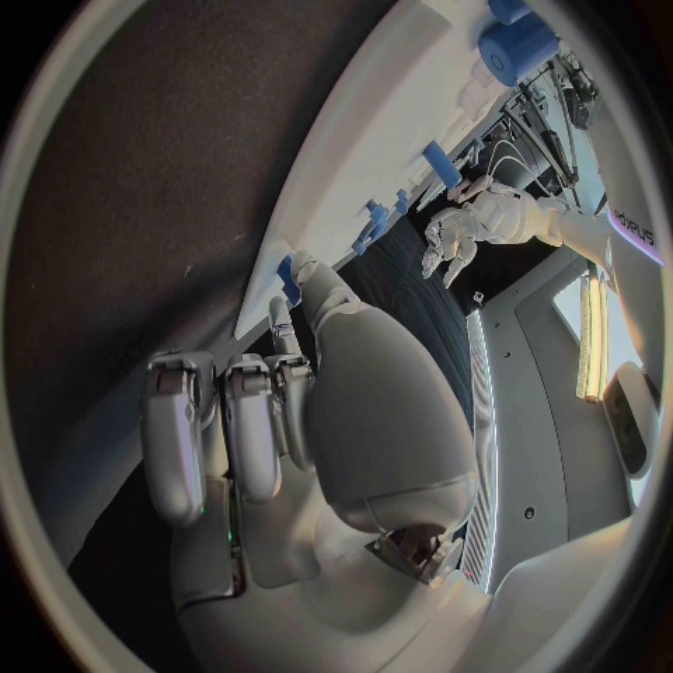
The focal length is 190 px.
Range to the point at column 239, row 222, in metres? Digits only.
0.074
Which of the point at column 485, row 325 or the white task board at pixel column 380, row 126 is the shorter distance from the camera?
white task board at pixel column 380, row 126
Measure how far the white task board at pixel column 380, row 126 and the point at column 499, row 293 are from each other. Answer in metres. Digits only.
3.538
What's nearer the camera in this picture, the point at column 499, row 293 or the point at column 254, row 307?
point at column 254, row 307
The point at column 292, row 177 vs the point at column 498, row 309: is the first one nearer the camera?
yes
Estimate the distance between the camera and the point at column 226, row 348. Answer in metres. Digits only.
0.183
